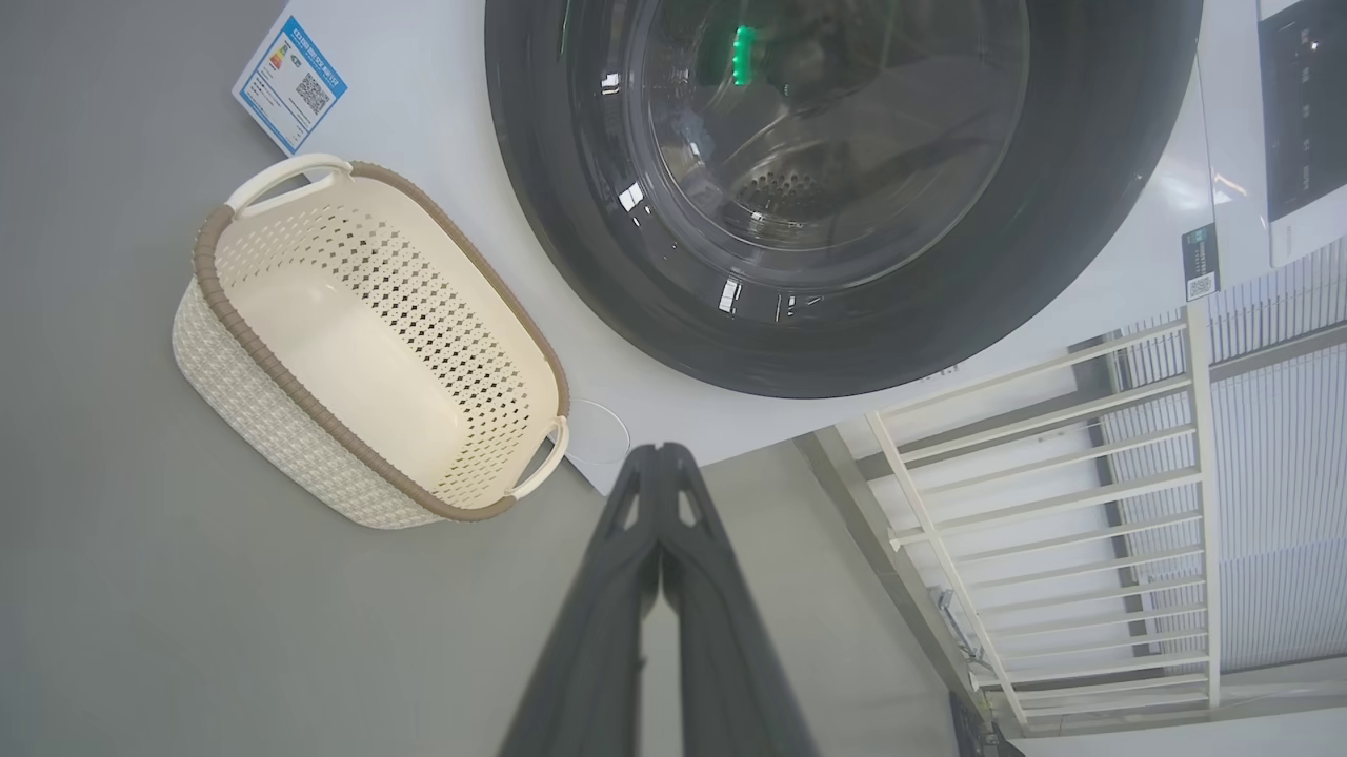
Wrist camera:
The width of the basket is 27 cm.
